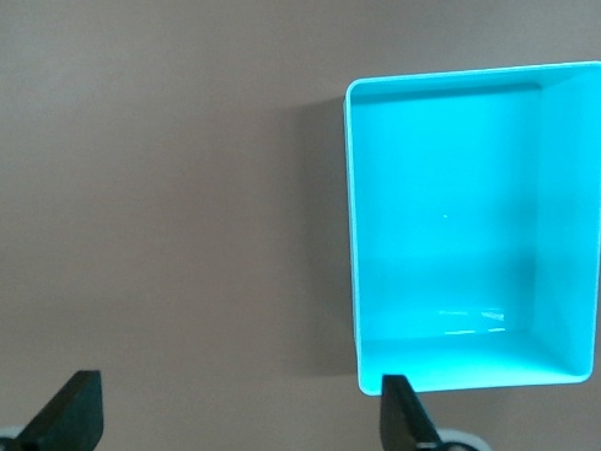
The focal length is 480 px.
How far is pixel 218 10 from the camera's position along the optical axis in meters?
0.505

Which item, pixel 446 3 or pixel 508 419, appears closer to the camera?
pixel 446 3

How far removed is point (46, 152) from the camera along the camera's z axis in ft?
1.751

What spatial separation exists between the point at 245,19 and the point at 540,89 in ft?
1.105

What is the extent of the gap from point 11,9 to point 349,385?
1.947ft

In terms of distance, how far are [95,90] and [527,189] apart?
51.0 cm

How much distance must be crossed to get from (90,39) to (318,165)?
29.1 cm

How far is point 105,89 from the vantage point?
1.705 feet

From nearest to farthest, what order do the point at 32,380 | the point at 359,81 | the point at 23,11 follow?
the point at 359,81, the point at 23,11, the point at 32,380

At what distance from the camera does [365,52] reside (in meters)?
0.521

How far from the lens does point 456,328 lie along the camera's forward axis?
0.601 metres

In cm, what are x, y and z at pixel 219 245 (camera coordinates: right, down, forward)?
(-9.7, 2.3, 56.6)

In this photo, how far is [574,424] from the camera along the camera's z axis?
634 millimetres

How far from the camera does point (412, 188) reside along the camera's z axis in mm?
559

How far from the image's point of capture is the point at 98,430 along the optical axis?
146 mm

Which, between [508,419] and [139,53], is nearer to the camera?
[139,53]

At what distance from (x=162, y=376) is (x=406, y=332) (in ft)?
1.023

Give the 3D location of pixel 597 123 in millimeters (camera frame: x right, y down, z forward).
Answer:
(283, -98, 461)

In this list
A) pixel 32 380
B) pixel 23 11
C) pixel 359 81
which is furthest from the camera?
pixel 32 380

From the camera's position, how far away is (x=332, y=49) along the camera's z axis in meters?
0.519

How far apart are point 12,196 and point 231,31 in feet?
1.055

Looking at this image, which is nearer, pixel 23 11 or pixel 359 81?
pixel 359 81

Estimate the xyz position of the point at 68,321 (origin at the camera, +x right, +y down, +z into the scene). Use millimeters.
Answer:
(-290, 120, 581)
